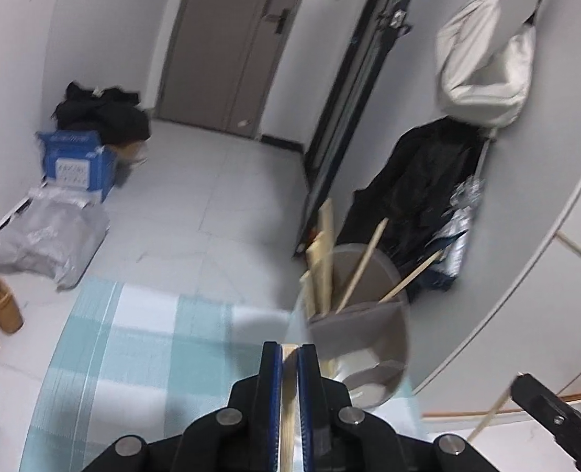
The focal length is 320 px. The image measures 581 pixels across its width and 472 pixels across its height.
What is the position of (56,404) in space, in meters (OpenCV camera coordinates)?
(-0.227, 0.154, 0.218)

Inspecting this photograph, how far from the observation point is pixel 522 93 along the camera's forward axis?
16.50 inches

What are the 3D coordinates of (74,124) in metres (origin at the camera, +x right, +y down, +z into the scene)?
(-0.796, -0.446, 0.960)

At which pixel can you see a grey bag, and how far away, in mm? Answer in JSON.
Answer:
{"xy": [46, 238], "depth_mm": 748}

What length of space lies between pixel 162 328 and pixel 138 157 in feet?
4.996

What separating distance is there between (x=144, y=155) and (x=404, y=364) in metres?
1.758

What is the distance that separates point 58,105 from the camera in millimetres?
909

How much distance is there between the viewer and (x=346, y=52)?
1924 millimetres

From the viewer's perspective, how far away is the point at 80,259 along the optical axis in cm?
81.5

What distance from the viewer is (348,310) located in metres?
0.255

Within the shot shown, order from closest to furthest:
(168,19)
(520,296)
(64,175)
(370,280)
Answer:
(370,280) → (520,296) → (64,175) → (168,19)

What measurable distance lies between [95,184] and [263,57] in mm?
1631

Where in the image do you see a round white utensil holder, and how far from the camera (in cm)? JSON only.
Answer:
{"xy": [370, 332], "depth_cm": 28.6}

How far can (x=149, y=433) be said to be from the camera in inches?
9.39

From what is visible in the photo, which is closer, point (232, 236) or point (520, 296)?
point (520, 296)

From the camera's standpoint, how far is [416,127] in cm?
64.4

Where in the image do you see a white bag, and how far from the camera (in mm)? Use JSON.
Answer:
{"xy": [485, 60], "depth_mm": 460}

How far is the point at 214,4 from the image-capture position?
1.895 metres

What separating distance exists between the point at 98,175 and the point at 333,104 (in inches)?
62.38

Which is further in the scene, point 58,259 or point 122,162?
point 122,162

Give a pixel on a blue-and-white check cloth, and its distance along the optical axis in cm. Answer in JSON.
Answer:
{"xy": [130, 363], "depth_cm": 29.2}
